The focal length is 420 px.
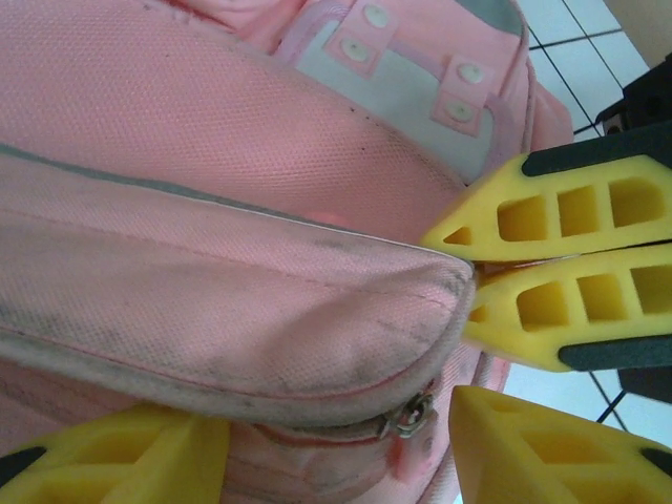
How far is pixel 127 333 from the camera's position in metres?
0.072

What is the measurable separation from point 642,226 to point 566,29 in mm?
498

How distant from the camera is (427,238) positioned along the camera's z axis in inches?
4.07

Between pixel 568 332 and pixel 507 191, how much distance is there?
1.40 inches

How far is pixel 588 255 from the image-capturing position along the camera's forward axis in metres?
0.095

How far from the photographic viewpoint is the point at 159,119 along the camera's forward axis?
142 mm

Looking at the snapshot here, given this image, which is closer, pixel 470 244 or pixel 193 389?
pixel 193 389

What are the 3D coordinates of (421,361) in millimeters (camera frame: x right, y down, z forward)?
(16, 20, 77)

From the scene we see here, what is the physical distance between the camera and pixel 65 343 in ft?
0.233

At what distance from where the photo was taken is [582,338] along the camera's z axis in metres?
0.094

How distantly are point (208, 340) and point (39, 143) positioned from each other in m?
0.103

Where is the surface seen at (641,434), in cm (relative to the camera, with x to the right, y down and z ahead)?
(22.8, 13.4, 30.6)

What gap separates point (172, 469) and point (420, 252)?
2.53 inches

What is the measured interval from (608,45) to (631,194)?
1.776ft

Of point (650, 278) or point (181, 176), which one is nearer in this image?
point (650, 278)

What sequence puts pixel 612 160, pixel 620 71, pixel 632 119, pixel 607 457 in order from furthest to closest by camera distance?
1. pixel 620 71
2. pixel 632 119
3. pixel 612 160
4. pixel 607 457

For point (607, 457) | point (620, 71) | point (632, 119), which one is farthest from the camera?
point (620, 71)

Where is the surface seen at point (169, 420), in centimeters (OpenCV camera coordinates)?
(-2.9, 2.9, 7.3)

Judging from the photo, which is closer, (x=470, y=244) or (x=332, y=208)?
(x=470, y=244)

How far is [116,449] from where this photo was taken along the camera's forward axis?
0.072m

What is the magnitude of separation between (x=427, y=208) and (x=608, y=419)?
0.249m

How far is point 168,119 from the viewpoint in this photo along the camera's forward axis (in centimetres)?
14.3

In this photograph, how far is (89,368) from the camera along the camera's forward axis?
0.234 feet
